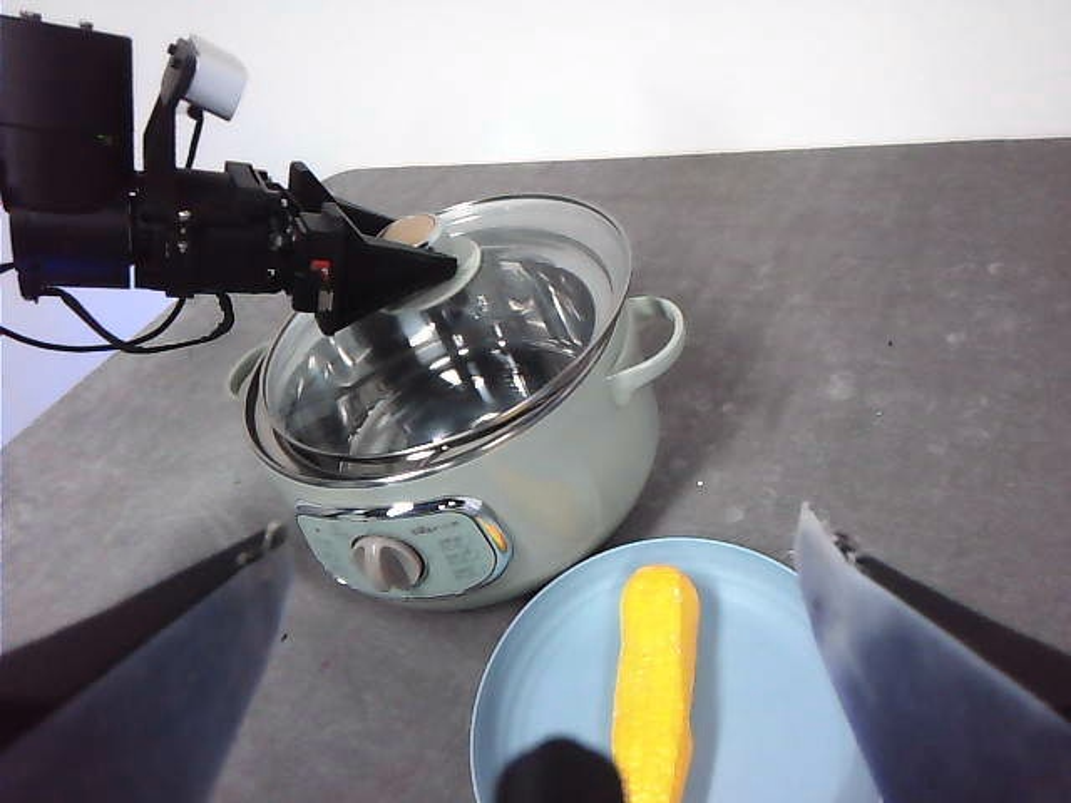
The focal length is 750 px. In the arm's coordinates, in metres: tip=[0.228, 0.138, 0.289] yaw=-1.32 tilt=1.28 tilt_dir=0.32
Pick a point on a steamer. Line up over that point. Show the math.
Steamer: pixel (553, 470)
Where the gripper would land: below the picture
Offset right in the picture ≈ -0.037 m
Offset up in the picture ≈ 0.201 m
Picture right, in the arm's axes = (cos(yaw), sin(yaw)) = (cos(-1.32), sin(-1.32)) = (0.248, -0.969)
Picture up, in the arm's axes = (-sin(yaw), cos(yaw)) = (0.969, 0.248)
Move = offset right × picture right + offset up × picture up = -0.037 × (0.248, -0.969) + 0.201 × (0.969, 0.248) = (0.186, 0.086) m
New position = tip + move = (0.228, 0.138) + (0.186, 0.086) = (0.414, 0.224) m
Length of the move = √(0.186² + 0.086²) = 0.205 m
Lined up already (within 0.02 m)? 0.205 ≥ 0.02, so no
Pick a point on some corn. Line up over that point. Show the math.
Corn: pixel (656, 678)
Where the gripper would land: below the picture
Offset right in the picture ≈ -0.001 m
Offset up in the picture ≈ 0.113 m
Picture right, in the arm's axes = (cos(yaw), sin(yaw)) = (cos(-1.32), sin(-1.32)) = (0.248, -0.969)
Picture up, in the arm's axes = (-sin(yaw), cos(yaw)) = (0.969, 0.248)
Move = offset right × picture right + offset up × picture up = -0.001 × (0.248, -0.969) + 0.113 × (0.969, 0.248) = (0.109, 0.029) m
New position = tip + move = (0.228, 0.138) + (0.109, 0.029) = (0.337, 0.167) m
Length of the move = √(0.109² + 0.029²) = 0.113 m
Lined up already (within 0.02 m)? 0.113 ≥ 0.02, so no
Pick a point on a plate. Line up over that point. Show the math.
Plate: pixel (536, 686)
Where the gripper would land: below the picture
Offset right in the picture ≈ -0.068 m
Offset up in the picture ≈ 0.136 m
Picture right, in the arm's axes = (cos(yaw), sin(yaw)) = (cos(-1.32), sin(-1.32)) = (0.248, -0.969)
Picture up, in the arm's axes = (-sin(yaw), cos(yaw)) = (0.969, 0.248)
Move = offset right × picture right + offset up × picture up = -0.068 × (0.248, -0.969) + 0.136 × (0.969, 0.248) = (0.115, 0.100) m
New position = tip + move = (0.228, 0.138) + (0.115, 0.100) = (0.343, 0.238) m
Length of the move = √(0.115² + 0.100²) = 0.152 m
Lined up already (within 0.02 m)? 0.152 ≥ 0.02, so no
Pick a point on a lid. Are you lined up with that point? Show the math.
Lid: pixel (504, 320)
Where the gripper would land: below the picture
Offset right in the picture ≈ -0.076 m
Offset up in the picture ≈ 0.385 m
Picture right, in the arm's axes = (cos(yaw), sin(yaw)) = (cos(-1.32), sin(-1.32)) = (0.248, -0.969)
Picture up, in the arm's axes = (-sin(yaw), cos(yaw)) = (0.969, 0.248)
Move = offset right × picture right + offset up × picture up = -0.076 × (0.248, -0.969) + 0.385 × (0.969, 0.248) = (0.354, 0.169) m
New position = tip + move = (0.228, 0.138) + (0.354, 0.169) = (0.582, 0.307) m
Length of the move = √(0.354² + 0.169²) = 0.392 m
Lined up (within 0.02 m)? 0.392 ≥ 0.02, so no
